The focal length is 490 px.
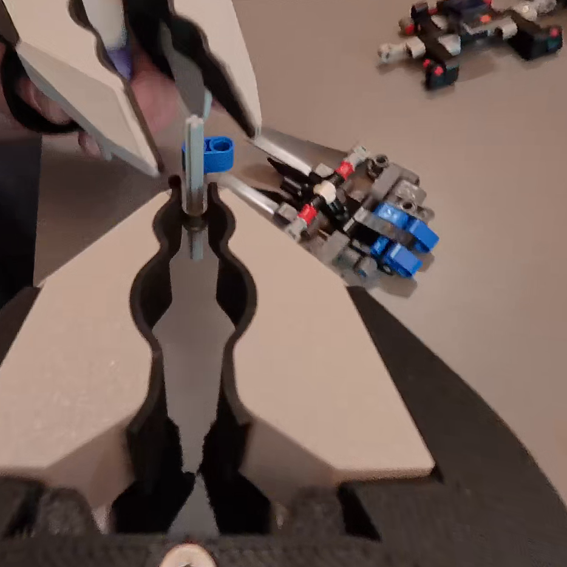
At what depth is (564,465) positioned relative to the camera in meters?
0.203

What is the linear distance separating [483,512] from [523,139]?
0.832ft

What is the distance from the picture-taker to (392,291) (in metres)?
0.241

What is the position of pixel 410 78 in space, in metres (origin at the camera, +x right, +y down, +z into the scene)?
(0.074, -0.127, 0.308)

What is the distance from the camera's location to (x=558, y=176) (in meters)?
0.264

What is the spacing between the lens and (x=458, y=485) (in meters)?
0.070

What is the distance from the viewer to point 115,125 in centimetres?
13.2

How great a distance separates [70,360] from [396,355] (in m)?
0.053

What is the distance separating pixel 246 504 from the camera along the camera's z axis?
0.660 feet

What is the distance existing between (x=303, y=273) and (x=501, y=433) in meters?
0.042

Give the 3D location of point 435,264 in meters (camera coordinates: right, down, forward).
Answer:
(0.067, -0.011, 0.246)

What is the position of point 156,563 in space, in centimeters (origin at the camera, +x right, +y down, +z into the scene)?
(-1.4, 2.9, 5.2)

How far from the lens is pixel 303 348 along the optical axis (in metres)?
0.085

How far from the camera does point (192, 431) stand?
0.708 feet

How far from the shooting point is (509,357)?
0.223 m
